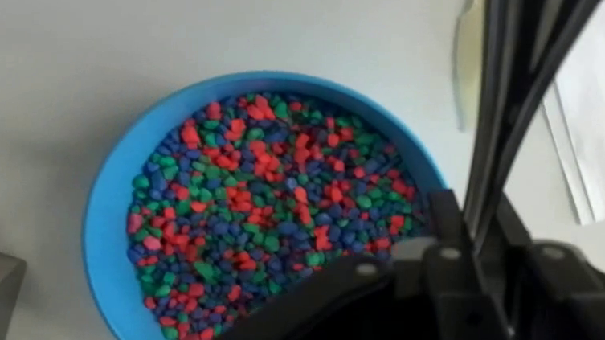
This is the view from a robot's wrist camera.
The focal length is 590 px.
Comparing how far the surface at (602, 311) and the surface at (44, 93) are from the camera, the farther is the surface at (44, 93).
Comparing how far the surface at (224, 10) and the surface at (539, 252) are from the camera, the farther is the surface at (224, 10).
From the viewpoint of this photo, the surface at (206, 330) is three hundred ten millimetres away.
Relative to the camera, the surface at (419, 105) sits at a depth of three hundred twenty millimetres.
The surface at (94, 16) has a depth from the camera of three hundred eleven millimetres.
The real-world distance between the surface at (206, 330) and the surface at (94, 16) is approximately one hundred seventy millimetres.
